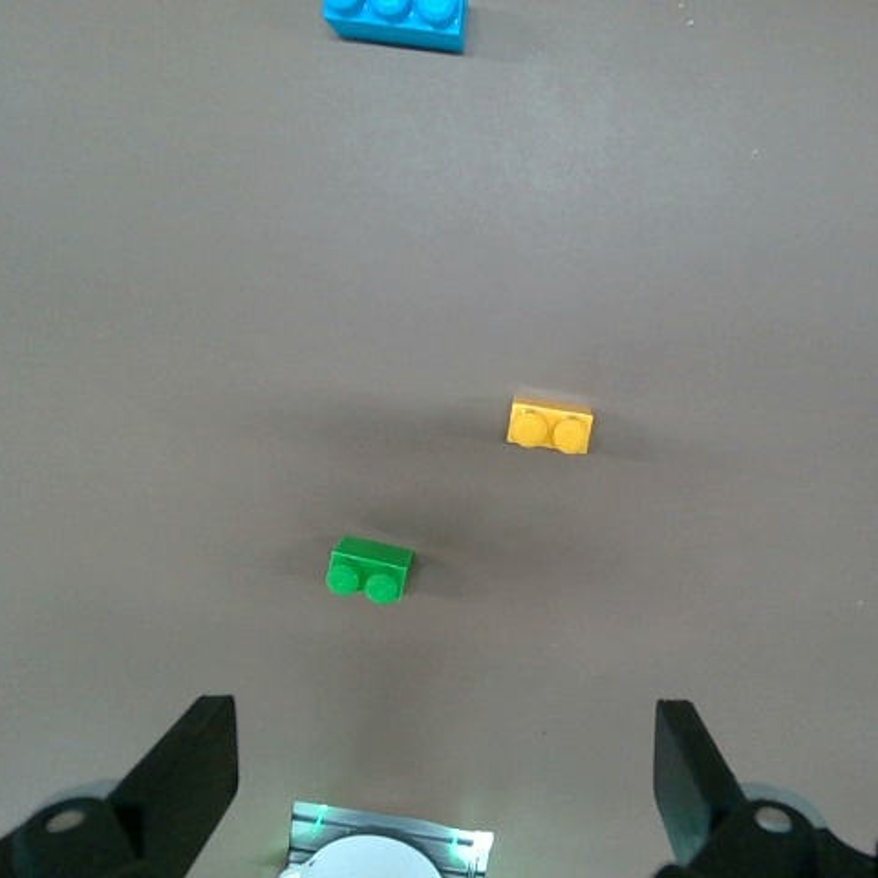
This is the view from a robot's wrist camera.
In the wrist camera image, pointing straight at the small orange-yellow plastic two-stud block requires the gripper to move up.
The distance separating the green brick from the fingertips is 43.3 cm.
Centering the tool tip on the small orange-yellow plastic two-stud block calls for a sideways translation of 4.4 cm right.
